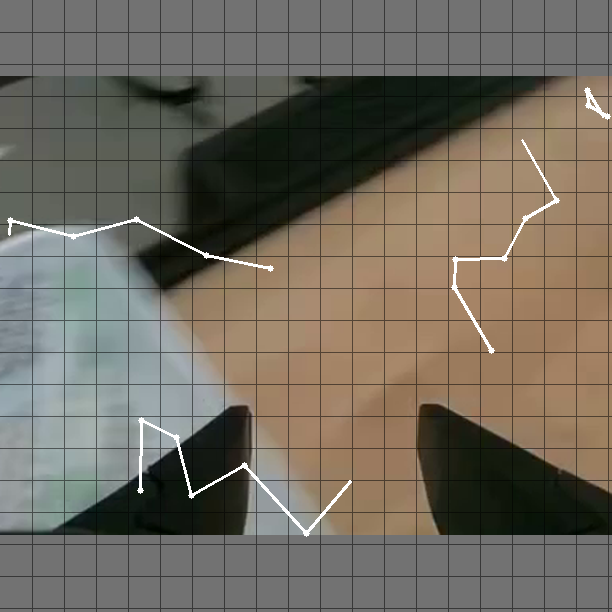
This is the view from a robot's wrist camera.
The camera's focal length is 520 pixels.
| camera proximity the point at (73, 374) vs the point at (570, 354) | the point at (73, 374) |
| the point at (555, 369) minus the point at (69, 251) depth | 12.4cm |
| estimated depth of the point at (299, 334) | 28.3cm |
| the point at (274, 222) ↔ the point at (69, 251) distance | 13.8cm |
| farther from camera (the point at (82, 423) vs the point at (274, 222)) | the point at (274, 222) |
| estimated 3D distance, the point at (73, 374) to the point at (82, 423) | 2.5cm |
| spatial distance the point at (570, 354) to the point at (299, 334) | 16.6cm |
